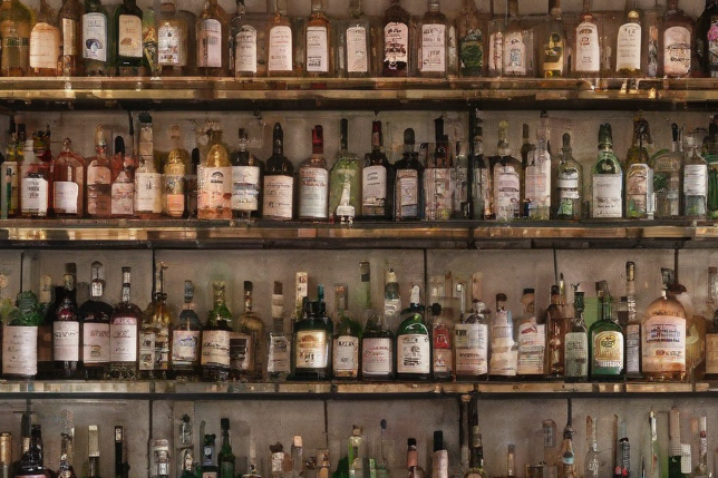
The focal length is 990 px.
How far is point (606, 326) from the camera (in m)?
2.852
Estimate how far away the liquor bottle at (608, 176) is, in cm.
287.1
